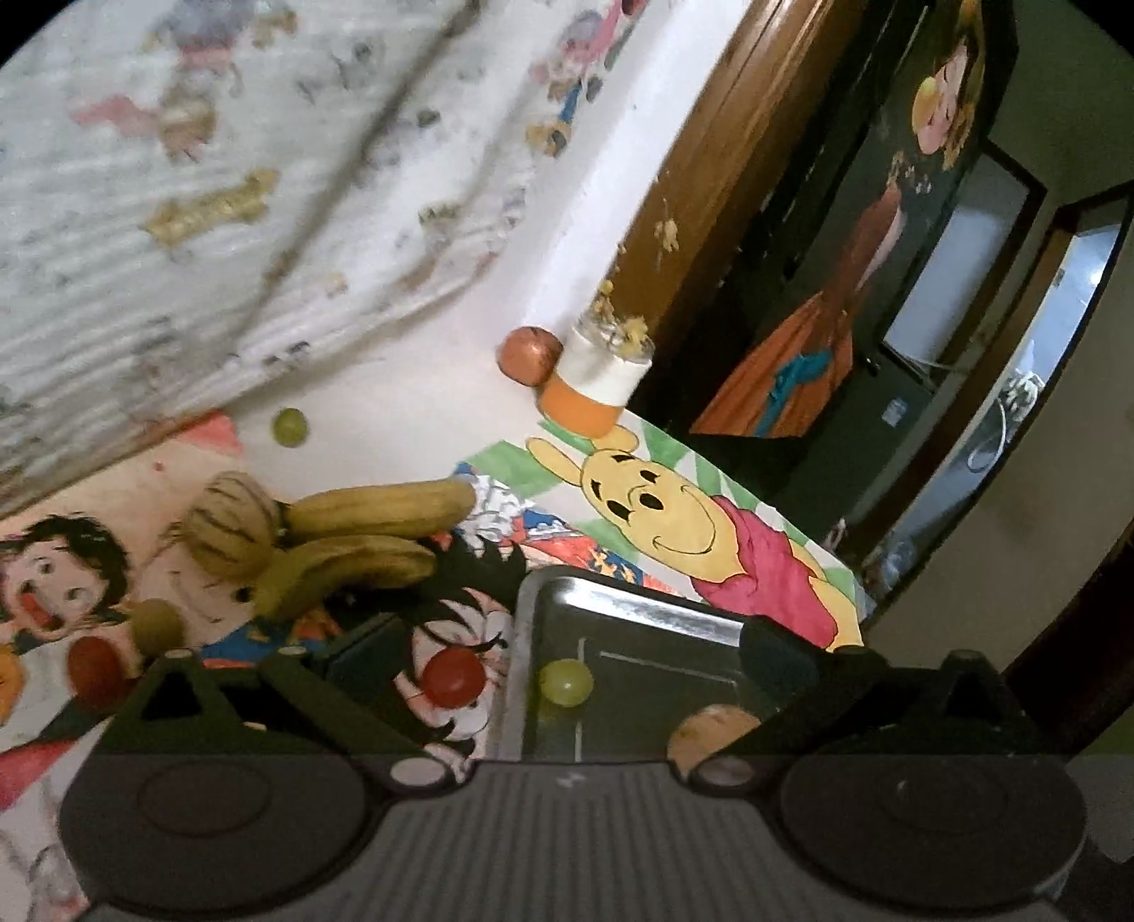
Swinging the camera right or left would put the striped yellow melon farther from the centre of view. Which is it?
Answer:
right
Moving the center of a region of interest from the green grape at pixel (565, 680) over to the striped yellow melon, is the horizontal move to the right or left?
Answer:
left
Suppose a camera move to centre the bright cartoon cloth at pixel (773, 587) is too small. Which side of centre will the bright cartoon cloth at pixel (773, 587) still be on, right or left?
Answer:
right
